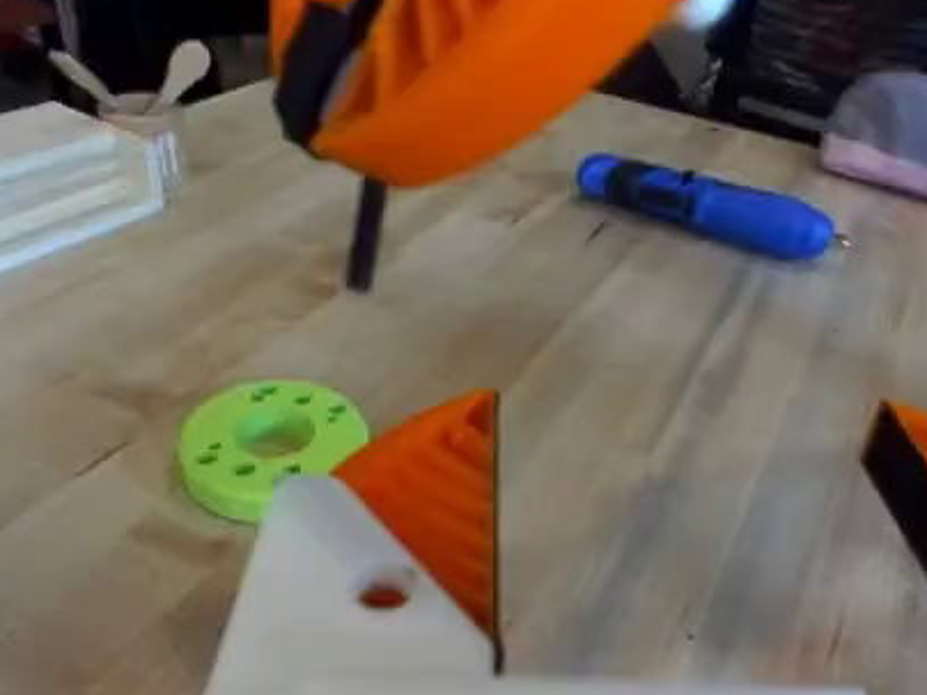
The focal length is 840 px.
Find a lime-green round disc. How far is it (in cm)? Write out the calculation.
Pixel: (271, 432)
Edge pixels: (189, 490), (333, 391)
Apparent size = √((333 − 189)² + (490 − 391)²) = 175 px
Actual size ≈ 8.6 cm
Distance from the camera = focal length × actual size / apparent size = 840 × 8.6 / 175 = 41.3 cm
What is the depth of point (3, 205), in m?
0.54
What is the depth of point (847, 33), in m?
1.66
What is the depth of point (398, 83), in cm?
12.5
